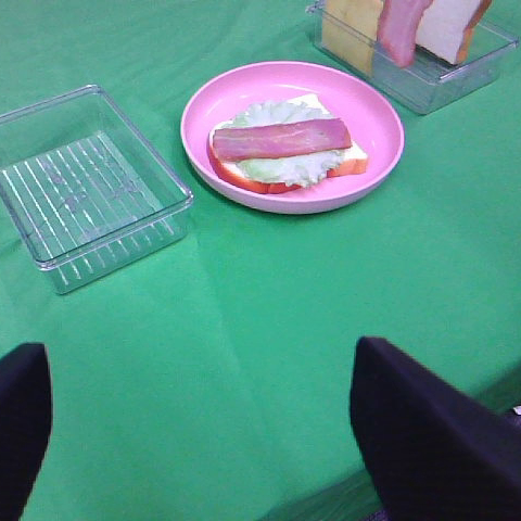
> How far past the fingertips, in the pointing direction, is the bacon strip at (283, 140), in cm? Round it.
40 centimetres
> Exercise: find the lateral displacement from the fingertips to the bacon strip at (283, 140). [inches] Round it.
right 3 inches
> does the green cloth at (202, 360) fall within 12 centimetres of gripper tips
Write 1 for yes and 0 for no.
0
